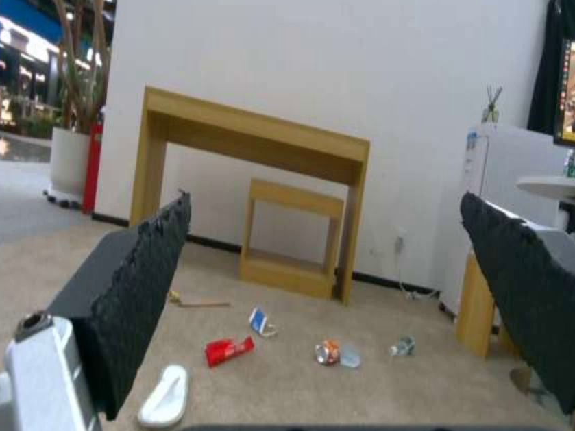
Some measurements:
**Question:** How much more distant from the viewpoint is the surface at (392, 162) than the surface at (193, 118)?
**Answer:** 0.64 metres

**Question:** If you measured from the camera, how much farther would the surface at (386, 134) be than the surface at (28, 288)?
**Answer:** 1.17 metres

**Question:** I need the actual distance from the surface at (59, 278) to the surface at (386, 134), not the on-screen one.
**Answer:** 2.15 metres

**Question:** How far do you reckon the surface at (383, 186) is from the surface at (392, 162)?
**Answer:** 0.15 metres

